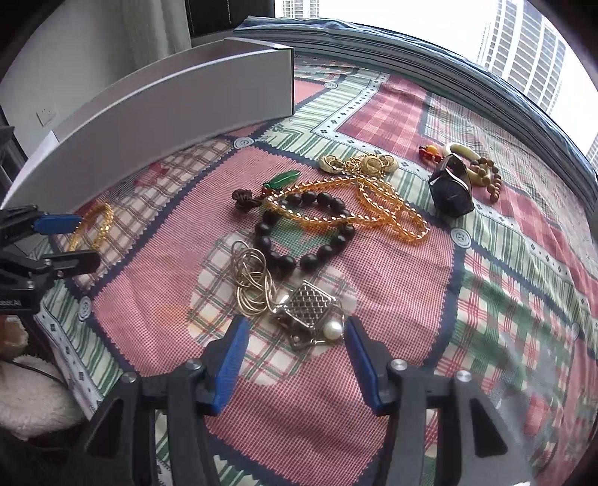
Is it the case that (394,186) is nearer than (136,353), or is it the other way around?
(136,353)

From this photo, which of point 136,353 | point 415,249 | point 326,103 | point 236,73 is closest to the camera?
point 136,353

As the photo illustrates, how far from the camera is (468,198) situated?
0.157 meters

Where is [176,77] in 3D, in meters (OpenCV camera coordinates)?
(-0.123, -0.187, 0.157)

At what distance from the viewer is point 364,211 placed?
185mm

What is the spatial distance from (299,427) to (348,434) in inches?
1.15

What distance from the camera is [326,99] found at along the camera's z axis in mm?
300

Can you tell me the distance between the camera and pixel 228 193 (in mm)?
197

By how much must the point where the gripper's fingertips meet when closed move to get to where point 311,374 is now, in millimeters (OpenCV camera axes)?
(9, 31, -7)

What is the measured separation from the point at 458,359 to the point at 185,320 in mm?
193

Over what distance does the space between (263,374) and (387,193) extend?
0.172 meters

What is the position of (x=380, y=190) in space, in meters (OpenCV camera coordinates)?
(0.076, -0.060, 0.188)

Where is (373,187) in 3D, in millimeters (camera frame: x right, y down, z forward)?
(70, -63, 191)

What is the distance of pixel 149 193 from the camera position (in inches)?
7.92

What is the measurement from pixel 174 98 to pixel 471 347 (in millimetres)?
357

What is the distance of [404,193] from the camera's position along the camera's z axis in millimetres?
196

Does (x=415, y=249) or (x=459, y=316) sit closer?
(x=459, y=316)

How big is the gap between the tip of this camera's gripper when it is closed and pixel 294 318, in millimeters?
9

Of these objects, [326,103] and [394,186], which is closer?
[394,186]

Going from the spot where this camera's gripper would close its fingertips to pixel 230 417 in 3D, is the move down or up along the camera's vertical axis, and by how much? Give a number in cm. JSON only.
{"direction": "down", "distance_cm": 5.7}

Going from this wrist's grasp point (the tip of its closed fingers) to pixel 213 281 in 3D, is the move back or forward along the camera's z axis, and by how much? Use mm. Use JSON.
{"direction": "forward", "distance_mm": 27}

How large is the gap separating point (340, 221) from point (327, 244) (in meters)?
0.024

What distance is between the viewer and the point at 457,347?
0.125m

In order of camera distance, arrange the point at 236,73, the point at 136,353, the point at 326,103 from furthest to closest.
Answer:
the point at 326,103
the point at 236,73
the point at 136,353

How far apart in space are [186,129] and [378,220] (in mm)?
235

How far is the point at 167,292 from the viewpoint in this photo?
0.494 feet

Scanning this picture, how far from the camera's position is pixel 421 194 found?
196 millimetres
